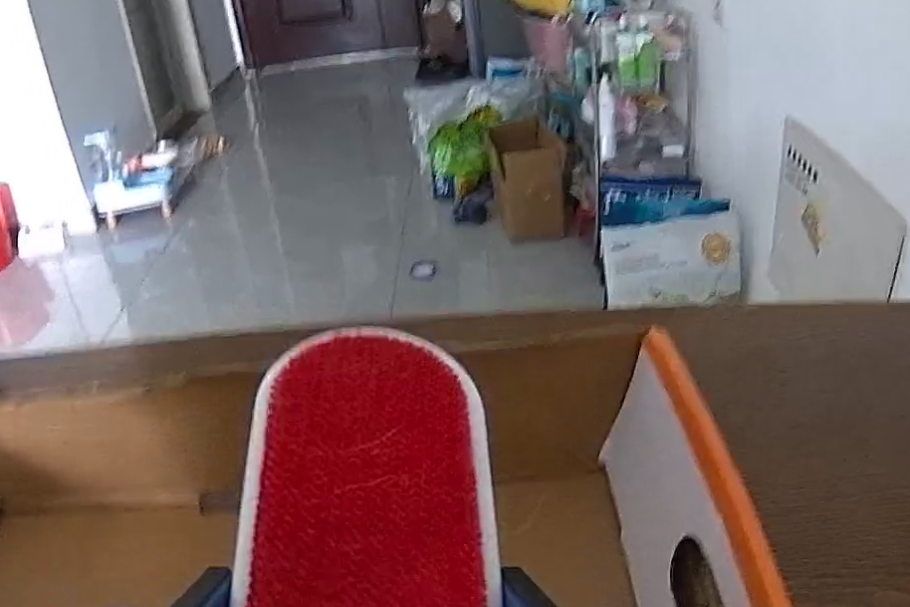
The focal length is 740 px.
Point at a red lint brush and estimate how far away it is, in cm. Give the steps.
Position in the image: (369, 547)
Edges: (235, 555), (497, 559)
Apparent size = sqrt((497 - 235)^2 + (559 - 555)^2) = 262 px
True size ≈ 4.8 cm
Depth = focal length * true size / apparent size = 740 * 4.8 / 262 = 13.6 cm
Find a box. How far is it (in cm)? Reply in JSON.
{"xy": [703, 487], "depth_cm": 20.8}
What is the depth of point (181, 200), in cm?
277.3
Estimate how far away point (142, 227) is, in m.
2.628
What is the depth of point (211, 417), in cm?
29.4
